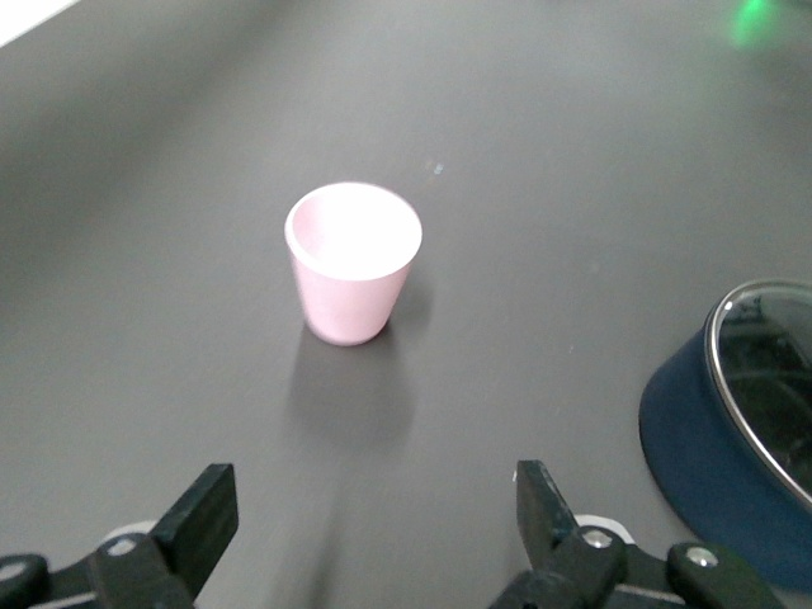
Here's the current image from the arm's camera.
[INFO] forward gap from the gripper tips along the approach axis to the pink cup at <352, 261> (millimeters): 168
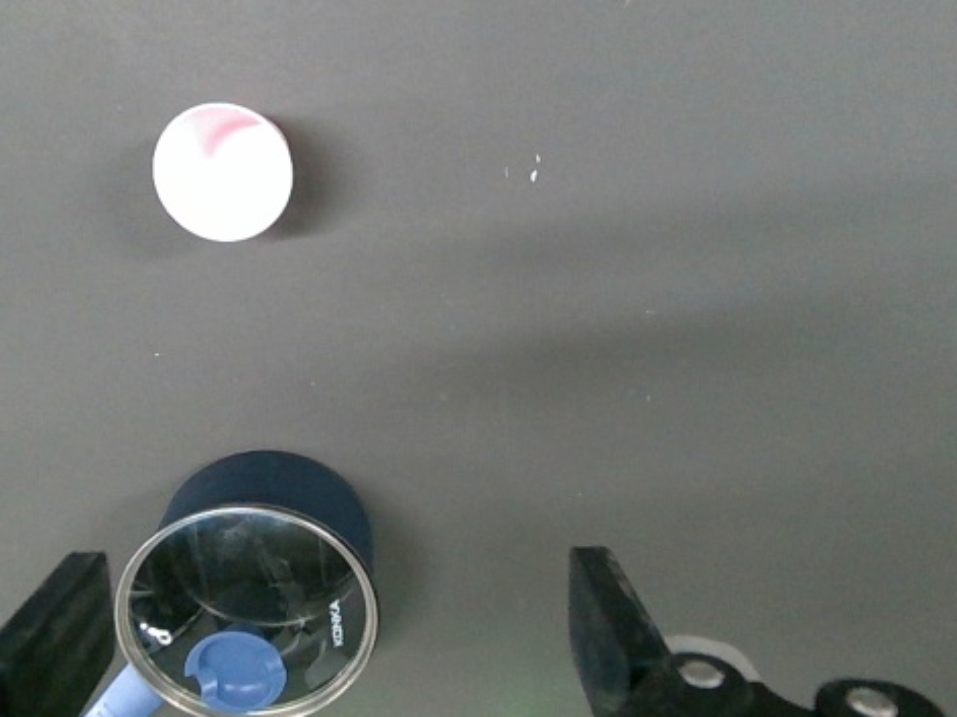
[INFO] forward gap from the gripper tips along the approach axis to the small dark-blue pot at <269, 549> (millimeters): 351
